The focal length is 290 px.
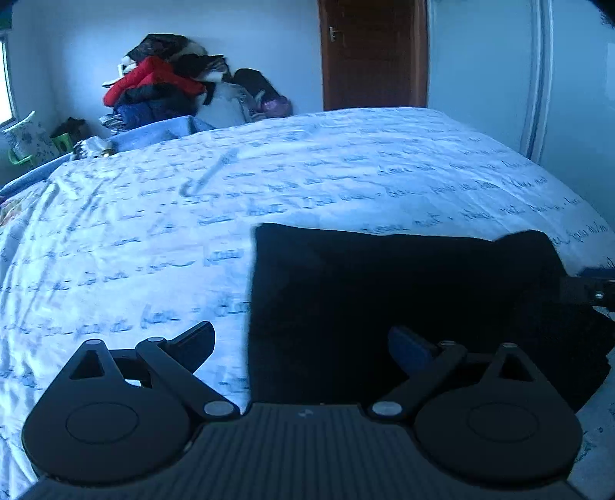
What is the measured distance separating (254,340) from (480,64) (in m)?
1.296

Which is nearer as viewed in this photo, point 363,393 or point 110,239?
point 363,393

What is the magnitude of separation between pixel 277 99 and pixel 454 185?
6.923ft

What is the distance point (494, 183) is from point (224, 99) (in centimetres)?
191.1

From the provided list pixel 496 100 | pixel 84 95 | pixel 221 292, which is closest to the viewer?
pixel 221 292

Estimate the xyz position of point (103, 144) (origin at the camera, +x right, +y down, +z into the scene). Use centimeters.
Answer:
(-75.4, -42.8, 81.6)

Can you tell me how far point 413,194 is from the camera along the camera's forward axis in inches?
13.07

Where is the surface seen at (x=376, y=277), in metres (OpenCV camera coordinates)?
(0.051, 0.014, 0.197)

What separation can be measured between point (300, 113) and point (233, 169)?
7.239ft

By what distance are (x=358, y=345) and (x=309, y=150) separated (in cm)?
39.1

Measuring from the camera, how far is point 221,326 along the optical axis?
0.203 metres

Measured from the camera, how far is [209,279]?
0.796ft

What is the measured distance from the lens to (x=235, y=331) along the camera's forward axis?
19.9 cm

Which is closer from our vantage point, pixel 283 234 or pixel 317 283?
pixel 317 283

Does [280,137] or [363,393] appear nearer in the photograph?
[363,393]

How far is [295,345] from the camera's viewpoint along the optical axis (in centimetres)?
16.8

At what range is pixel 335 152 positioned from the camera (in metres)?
0.460

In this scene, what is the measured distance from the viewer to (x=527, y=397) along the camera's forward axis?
0.050 metres

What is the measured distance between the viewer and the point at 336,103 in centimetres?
226.4

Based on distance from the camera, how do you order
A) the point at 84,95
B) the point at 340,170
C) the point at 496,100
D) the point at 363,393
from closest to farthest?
the point at 363,393 < the point at 340,170 < the point at 496,100 < the point at 84,95

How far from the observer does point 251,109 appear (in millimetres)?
1902

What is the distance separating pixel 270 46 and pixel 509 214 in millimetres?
2422

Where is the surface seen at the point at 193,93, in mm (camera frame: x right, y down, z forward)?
(-766, -1132, 1628)
